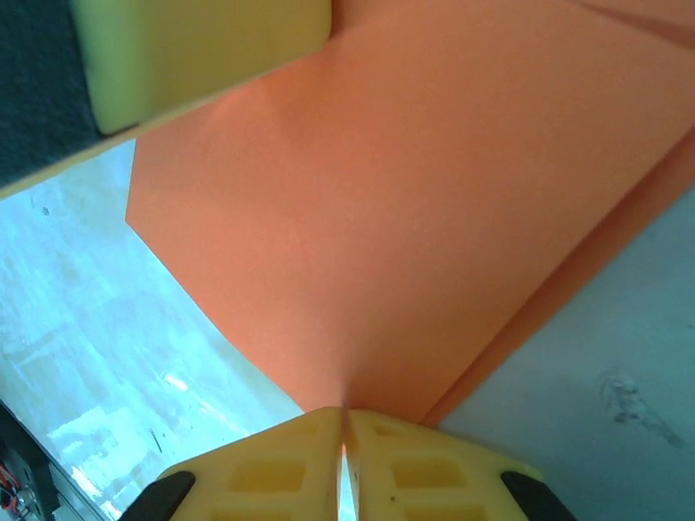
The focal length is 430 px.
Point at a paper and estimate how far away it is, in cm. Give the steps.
Location: (413, 195)
Edge pixels: (332, 29), (574, 293)
Size in the image = sqrt((574 - 332)**2 + (293 - 29)**2) = 358 px
Real size ~ 5.3 cm
Distance = focal length * real size / size in the image = 430 * 5.3 / 358 = 6.4 cm
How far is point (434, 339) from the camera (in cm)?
7.2
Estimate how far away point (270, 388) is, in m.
0.104
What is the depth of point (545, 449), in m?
0.067
